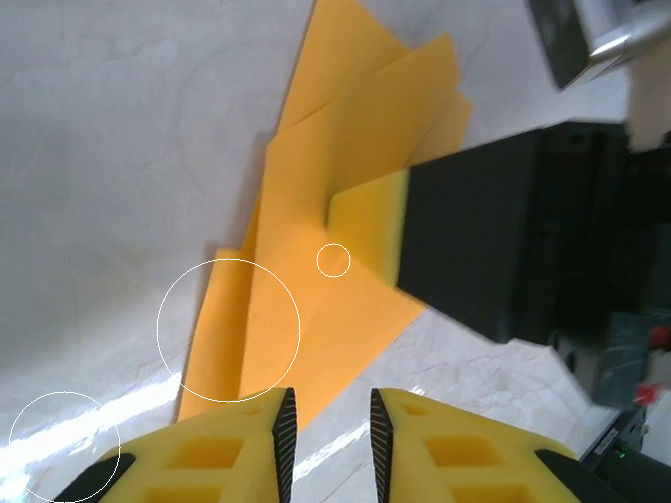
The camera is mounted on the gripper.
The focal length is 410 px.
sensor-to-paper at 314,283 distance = 153mm.
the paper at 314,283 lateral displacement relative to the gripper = Left 6mm.
